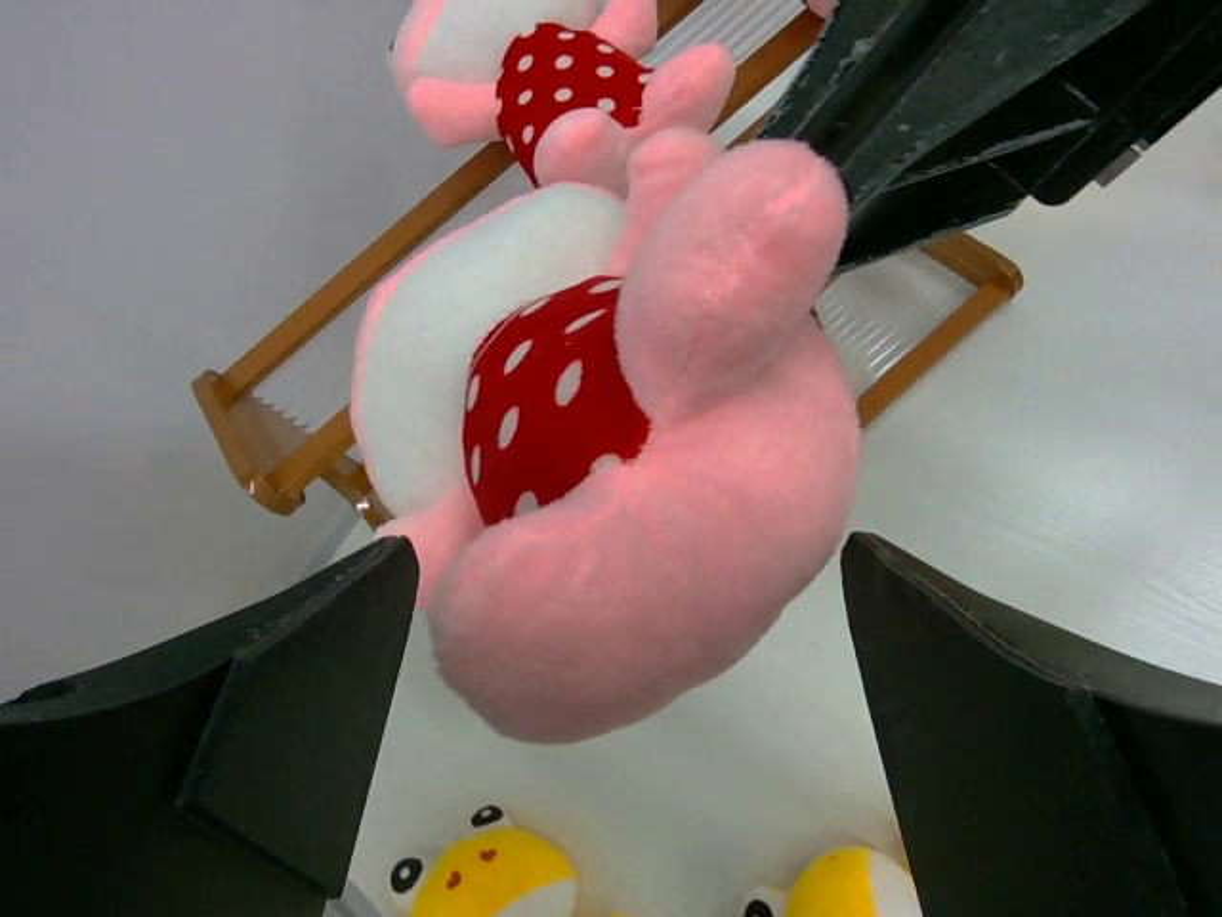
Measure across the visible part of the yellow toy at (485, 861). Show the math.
Real size ~ 12.0 cm
Edges: (400, 861), (569, 861)
Size in the image = 569 - 400 = 169 px
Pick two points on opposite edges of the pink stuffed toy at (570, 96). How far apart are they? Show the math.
Real size ~ 15.3 cm
Edges: (405, 96), (726, 96)
Size in the image = 726 - 405 = 321 px
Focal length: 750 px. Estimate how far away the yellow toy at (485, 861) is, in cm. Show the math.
Depth = focal length * real size / size in the image = 750 * 12.0 / 169 = 53.3 cm
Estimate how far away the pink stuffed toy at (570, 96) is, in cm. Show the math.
Depth = focal length * real size / size in the image = 750 * 15.3 / 321 = 35.7 cm
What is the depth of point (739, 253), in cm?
10.1
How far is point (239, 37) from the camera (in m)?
0.495
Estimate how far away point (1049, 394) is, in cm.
56.4
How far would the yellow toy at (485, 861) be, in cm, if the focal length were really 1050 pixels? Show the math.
Depth = focal length * real size / size in the image = 1050 * 12.0 / 169 = 74.6 cm
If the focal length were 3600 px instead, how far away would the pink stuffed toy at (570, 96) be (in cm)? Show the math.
Depth = focal length * real size / size in the image = 3600 * 15.3 / 321 = 171.6 cm
